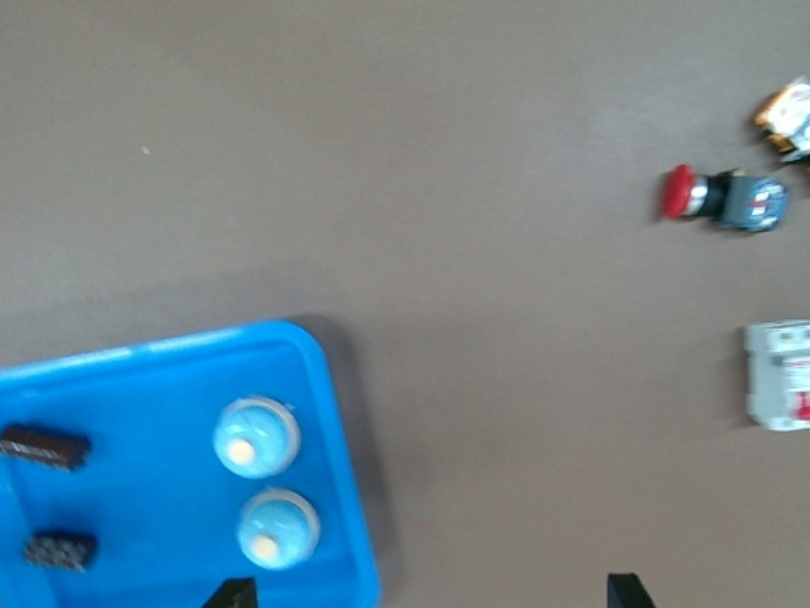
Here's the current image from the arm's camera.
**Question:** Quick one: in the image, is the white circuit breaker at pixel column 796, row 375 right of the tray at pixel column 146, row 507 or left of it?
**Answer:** right

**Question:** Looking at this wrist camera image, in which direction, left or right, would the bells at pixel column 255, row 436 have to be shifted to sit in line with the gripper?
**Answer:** right

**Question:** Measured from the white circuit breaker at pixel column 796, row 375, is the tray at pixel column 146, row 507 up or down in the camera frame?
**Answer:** down

